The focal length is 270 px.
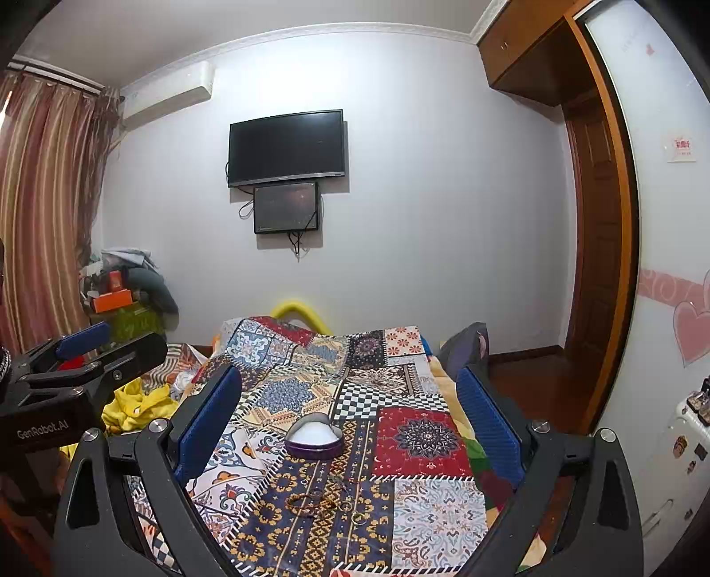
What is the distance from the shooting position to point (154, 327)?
1.59 meters

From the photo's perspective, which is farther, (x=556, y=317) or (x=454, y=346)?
(x=556, y=317)

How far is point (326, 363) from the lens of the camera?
2.833ft

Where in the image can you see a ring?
(358, 519)

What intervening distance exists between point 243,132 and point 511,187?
1.78 meters

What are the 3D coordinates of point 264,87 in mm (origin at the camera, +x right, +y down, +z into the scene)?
(-554, -1394, 1410)

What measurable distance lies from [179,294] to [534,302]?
2575 mm

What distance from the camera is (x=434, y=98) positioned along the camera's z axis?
140.6 centimetres

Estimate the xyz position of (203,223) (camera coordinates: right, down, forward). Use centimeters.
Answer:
(-95.4, -47.0, 161.0)

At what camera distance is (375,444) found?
0.42 m

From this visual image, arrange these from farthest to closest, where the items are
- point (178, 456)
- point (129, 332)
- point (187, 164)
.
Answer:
point (187, 164)
point (129, 332)
point (178, 456)

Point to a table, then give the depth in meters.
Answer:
(435, 497), 0.274 meters

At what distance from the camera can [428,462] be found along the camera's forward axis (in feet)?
1.17

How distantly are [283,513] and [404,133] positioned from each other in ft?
5.95

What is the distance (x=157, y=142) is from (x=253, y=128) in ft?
2.85

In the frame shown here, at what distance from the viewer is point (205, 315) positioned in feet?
5.71

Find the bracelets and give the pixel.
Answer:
(311, 500)

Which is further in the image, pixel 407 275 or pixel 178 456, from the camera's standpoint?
pixel 407 275

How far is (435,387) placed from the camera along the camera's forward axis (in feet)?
2.17

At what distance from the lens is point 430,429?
442 mm
